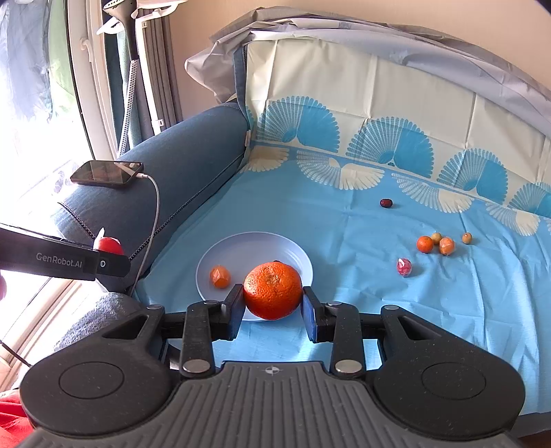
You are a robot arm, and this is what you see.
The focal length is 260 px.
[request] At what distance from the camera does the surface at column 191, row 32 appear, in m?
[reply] 0.816
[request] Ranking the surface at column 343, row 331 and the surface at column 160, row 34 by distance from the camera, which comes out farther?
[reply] surface at column 160, row 34
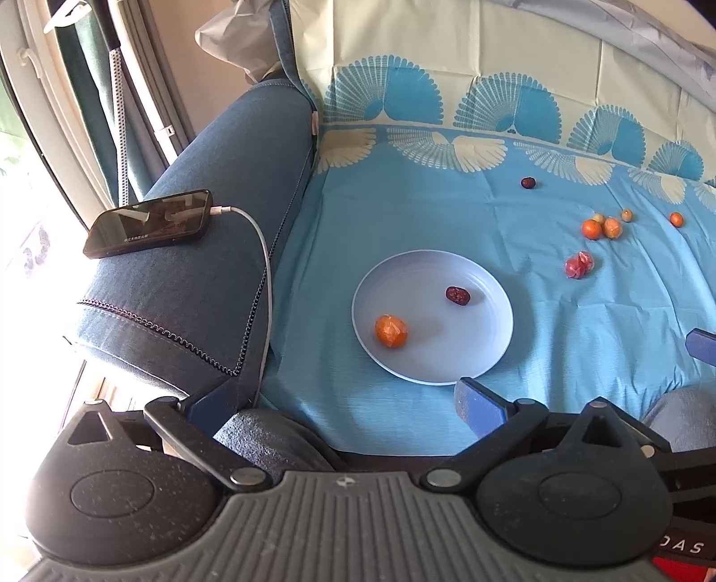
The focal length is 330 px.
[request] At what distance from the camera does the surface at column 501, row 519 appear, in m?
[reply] 0.045
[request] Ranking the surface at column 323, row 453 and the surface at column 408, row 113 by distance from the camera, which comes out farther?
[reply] surface at column 408, row 113
